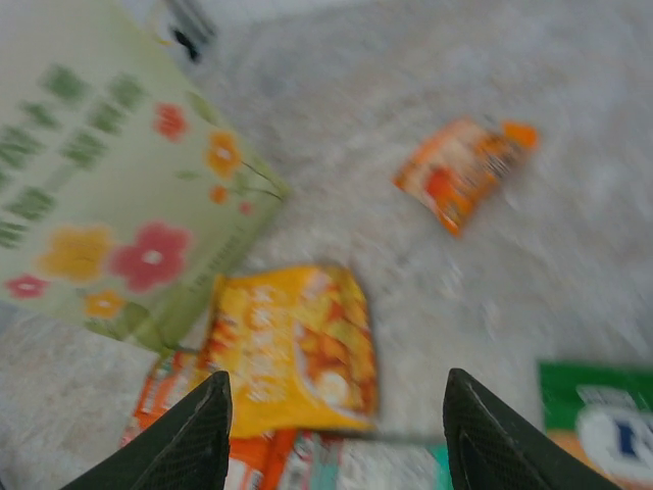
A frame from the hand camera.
Query: The yellow packet at [296, 347], left of the hand or right of it?
Result: Left.
Query: The orange packet at [464, 168] — how far ahead of the fingertips along the approach axis in mm?
Result: Approximately 233 millimetres.
Query: How far is the orange packet at [464, 168] displaced sideways from the gripper fingers in mm?
Result: Right 99 millimetres.
Query: How far is the yellow packet at [296, 347] beyond where the jaws currently end, along the gripper axis in mm?
Result: Approximately 159 millimetres.
